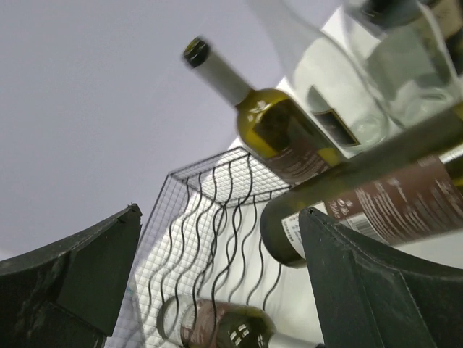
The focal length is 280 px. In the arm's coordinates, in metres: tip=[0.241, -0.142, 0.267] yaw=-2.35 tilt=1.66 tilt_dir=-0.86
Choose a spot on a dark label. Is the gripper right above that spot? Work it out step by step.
Dark label: at (414, 203)
Where the gripper would land: (404, 333)
Error right in the picture ~ 0.076 m
Error up in the picture ~ 0.012 m
Picture right, in the arm's axes = (cos(yaw), sin(yaw)) = (cos(-2.35), sin(-2.35)) = (-0.703, -0.711)
Picture up, in the arm's axes = (-sin(yaw), cos(yaw)) = (0.711, -0.703)
Move = error right * picture right + error up * picture up = 0.076 * (-0.703, -0.711) + 0.012 * (0.711, -0.703) = (-0.045, -0.062) m
Target = tip + move = (0.241, -0.142) + (-0.045, -0.062) = (0.196, -0.204) m
Length of the move = sqrt((-0.045)**2 + (-0.062)**2) = 0.077 m
Lined up (within 0.02 m)? 0.077 >= 0.02, so no
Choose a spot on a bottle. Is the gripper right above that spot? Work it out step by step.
Bottle: at (275, 128)
Where the gripper would land: (404, 333)
Error right in the picture ~ 0.005 m (measured parallel to the ground, though from here the point appears left of the landing spot)
Error up in the picture ~ 0.147 m
Picture right, in the arm's axes = (cos(yaw), sin(yaw)) = (cos(-2.35), sin(-2.35)) = (-0.703, -0.711)
Picture up, in the arm's axes = (-sin(yaw), cos(yaw)) = (0.711, -0.703)
Move = error right * picture right + error up * picture up = 0.005 * (-0.703, -0.711) + 0.147 * (0.711, -0.703) = (0.101, -0.107) m
Target = tip + move = (0.241, -0.142) + (0.101, -0.107) = (0.342, -0.249) m
Length of the move = sqrt(0.101**2 + (-0.107)**2) = 0.147 m
Lined up (within 0.02 m)? 0.147 >= 0.02, so no
